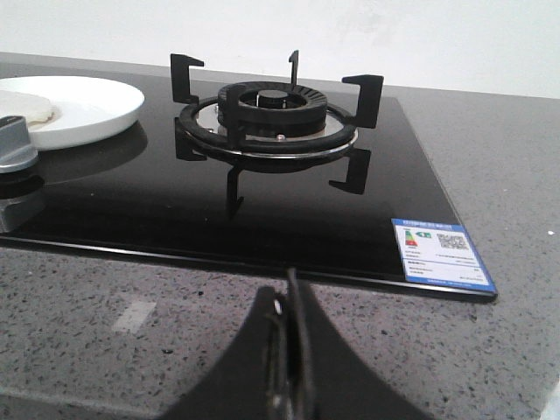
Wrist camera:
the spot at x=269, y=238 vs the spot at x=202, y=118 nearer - the spot at x=269, y=238
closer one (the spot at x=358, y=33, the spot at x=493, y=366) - the spot at x=493, y=366
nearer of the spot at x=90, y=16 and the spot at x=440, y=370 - the spot at x=440, y=370
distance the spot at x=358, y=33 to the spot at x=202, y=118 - 338 mm
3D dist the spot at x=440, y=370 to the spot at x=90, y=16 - 710 mm
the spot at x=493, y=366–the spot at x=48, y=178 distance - 299 mm
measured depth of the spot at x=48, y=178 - 311 mm
